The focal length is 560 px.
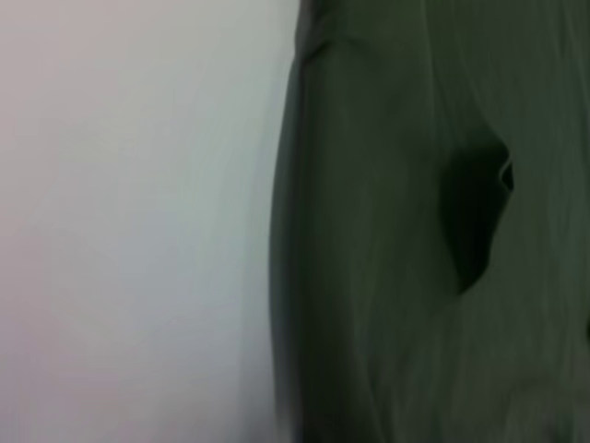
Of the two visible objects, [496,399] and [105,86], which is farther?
[496,399]

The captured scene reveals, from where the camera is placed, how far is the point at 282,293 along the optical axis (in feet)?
0.627

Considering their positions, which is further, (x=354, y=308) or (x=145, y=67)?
(x=354, y=308)

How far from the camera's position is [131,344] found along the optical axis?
5.91 inches

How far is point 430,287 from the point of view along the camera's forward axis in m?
0.252

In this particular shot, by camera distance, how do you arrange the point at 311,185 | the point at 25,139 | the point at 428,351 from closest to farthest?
1. the point at 25,139
2. the point at 311,185
3. the point at 428,351

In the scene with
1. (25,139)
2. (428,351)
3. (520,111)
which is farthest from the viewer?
(520,111)

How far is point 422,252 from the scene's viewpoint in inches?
9.76

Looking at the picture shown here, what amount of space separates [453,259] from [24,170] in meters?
0.194

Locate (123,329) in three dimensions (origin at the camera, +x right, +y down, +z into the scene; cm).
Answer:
(-4.4, 2.8, 14.8)

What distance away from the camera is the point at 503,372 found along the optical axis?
0.307 metres

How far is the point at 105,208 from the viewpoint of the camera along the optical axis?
145mm

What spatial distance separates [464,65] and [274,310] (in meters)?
0.164

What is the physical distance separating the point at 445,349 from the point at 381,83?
5.06 inches

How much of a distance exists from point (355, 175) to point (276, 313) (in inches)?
2.31

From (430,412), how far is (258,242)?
13.0cm

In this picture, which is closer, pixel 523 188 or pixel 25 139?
pixel 25 139

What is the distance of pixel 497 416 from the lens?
300 mm

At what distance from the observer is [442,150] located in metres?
0.258

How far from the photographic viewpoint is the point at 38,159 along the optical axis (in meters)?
0.133

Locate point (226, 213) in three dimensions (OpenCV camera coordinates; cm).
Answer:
(-1.9, -0.4, 17.3)

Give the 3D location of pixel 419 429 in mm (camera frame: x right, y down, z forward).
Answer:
(58, 90, 249)
